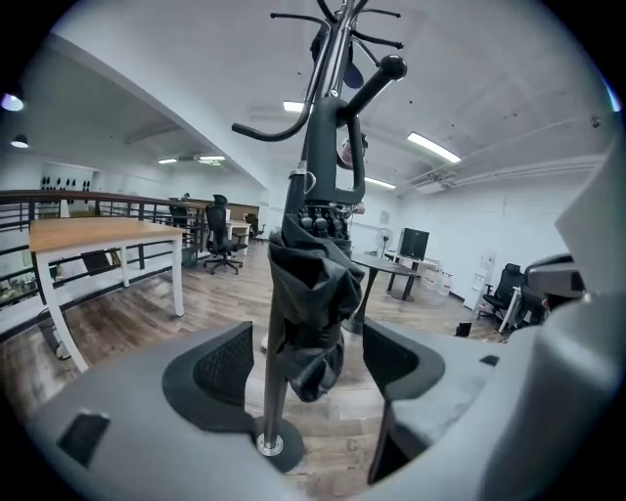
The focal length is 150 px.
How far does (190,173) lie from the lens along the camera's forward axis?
427.9 centimetres

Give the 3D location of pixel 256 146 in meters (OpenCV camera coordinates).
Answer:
(-1.681, -3.105, 3.717)

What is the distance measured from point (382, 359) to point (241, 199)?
5772mm

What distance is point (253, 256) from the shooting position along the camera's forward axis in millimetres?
3452

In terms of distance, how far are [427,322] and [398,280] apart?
5.899ft

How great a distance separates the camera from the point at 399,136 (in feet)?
9.060

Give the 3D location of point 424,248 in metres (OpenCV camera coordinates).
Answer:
(1.839, -0.037, 2.098)

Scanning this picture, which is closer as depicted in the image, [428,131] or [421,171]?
[428,131]

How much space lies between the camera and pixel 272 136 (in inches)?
7.12

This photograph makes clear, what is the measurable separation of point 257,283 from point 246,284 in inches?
6.47

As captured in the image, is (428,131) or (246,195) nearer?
(428,131)

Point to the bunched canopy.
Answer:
(308,294)

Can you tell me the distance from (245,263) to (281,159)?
13.743 feet

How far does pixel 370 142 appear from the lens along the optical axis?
3.293m

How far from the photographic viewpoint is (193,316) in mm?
1080

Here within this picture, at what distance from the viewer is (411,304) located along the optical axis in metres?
2.238

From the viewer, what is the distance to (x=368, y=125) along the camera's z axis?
275.5cm
